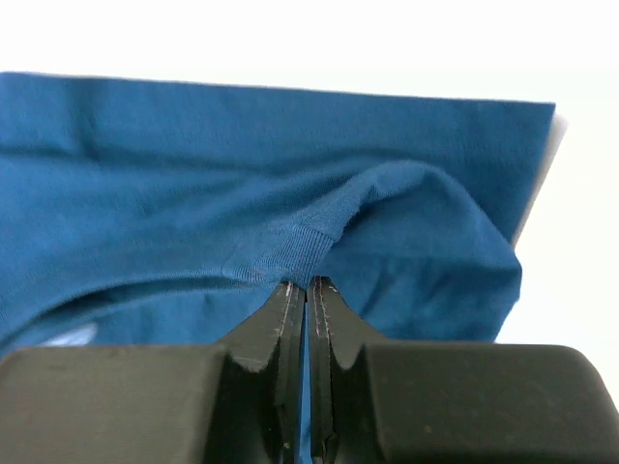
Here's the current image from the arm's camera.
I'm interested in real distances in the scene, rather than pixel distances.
The distance separating point (403, 449) and point (343, 236) is roughly 14 centimeters.
From the lens, point (403, 449) is about 3 centimeters away.
The camera sees point (213, 65) at a depth of 17 centimeters.
Point (343, 236) lies at roughly 17 centimeters from the camera.
